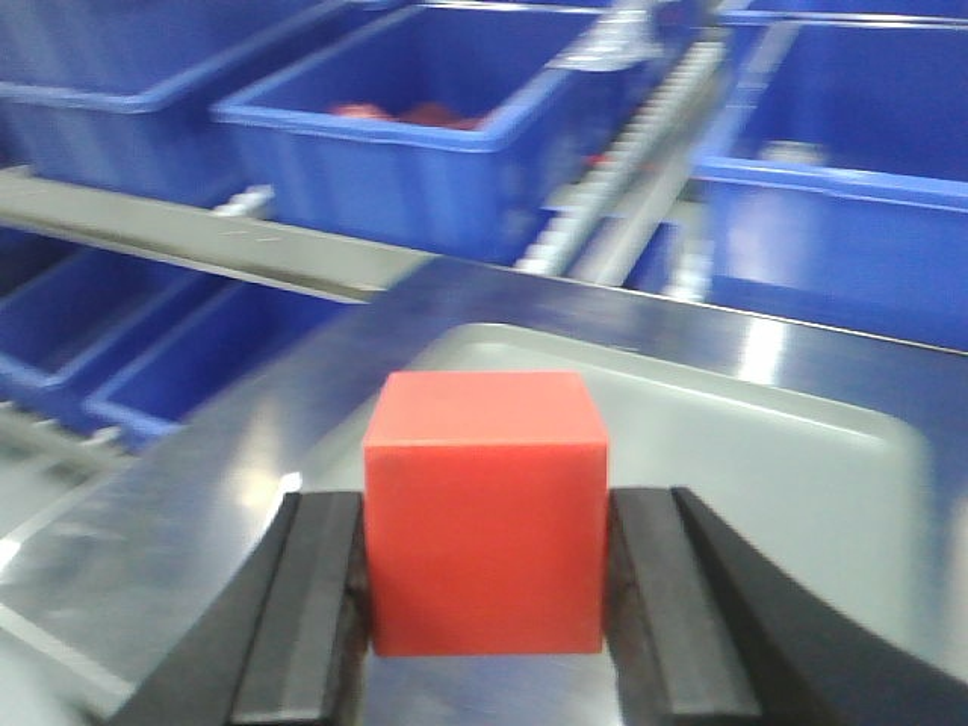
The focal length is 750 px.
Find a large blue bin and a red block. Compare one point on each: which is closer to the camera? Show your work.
Large blue bin: pixel (835, 152), depth ≈ 97.9 cm
Red block: pixel (486, 507), depth ≈ 10.6 cm
Comparison: 10.6 < 97.9
Answer: red block
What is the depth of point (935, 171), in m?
0.920
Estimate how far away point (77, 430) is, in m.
1.460
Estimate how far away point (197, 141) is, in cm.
98.3
